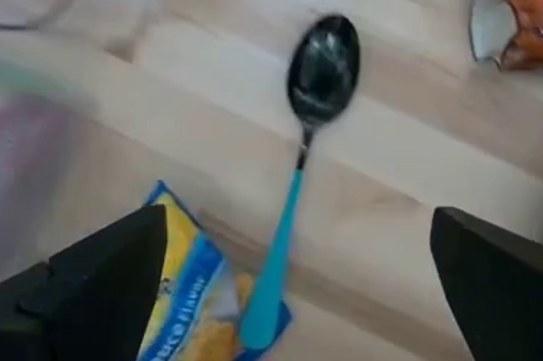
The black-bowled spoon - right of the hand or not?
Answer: yes
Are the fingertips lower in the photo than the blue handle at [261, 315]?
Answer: no
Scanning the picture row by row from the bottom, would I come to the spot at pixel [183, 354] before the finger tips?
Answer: yes
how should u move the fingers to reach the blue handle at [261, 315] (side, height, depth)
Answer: left by 0.9 cm, down by 14.4 cm, forward by 13.6 cm
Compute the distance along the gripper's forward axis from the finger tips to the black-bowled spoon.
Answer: approx. 17.0 cm
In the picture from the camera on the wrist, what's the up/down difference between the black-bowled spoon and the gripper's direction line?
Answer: up by 0.7 cm
